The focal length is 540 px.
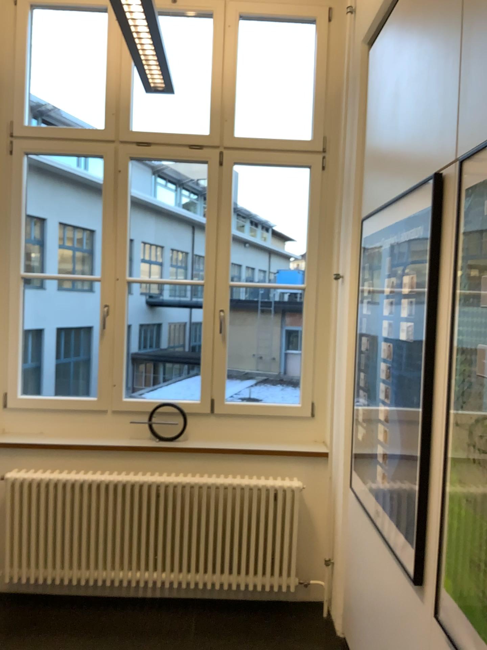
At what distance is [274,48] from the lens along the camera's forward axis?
394 cm

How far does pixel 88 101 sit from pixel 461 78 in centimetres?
363

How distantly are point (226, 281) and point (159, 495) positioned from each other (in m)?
1.27

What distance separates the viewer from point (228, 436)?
10.6 feet

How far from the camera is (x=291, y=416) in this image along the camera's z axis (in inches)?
131

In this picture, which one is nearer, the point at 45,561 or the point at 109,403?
the point at 45,561

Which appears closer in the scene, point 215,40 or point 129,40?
point 129,40

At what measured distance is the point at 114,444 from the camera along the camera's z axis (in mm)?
3172

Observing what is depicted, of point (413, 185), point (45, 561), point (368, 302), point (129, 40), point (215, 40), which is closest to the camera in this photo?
point (413, 185)

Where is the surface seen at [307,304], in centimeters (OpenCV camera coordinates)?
(39, -8, 334)

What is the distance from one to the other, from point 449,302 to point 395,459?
653mm

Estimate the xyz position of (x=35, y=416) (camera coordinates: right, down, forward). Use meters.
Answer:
(-1.23, 0.59, 3.25)

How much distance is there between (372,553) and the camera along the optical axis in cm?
221

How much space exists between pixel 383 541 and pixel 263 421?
133 centimetres

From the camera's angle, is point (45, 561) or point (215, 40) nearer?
point (45, 561)

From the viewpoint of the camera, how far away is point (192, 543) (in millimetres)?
3027

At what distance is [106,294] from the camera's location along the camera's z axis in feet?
10.7

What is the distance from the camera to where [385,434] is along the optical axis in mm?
2068

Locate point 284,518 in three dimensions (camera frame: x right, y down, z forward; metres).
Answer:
(0.23, 1.10, 3.01)

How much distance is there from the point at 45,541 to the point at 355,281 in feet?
7.06

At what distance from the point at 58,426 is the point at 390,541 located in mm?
2065

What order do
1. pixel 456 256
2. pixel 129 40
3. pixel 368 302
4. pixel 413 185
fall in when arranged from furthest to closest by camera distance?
pixel 368 302, pixel 129 40, pixel 413 185, pixel 456 256

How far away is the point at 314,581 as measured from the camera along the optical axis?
2982 millimetres
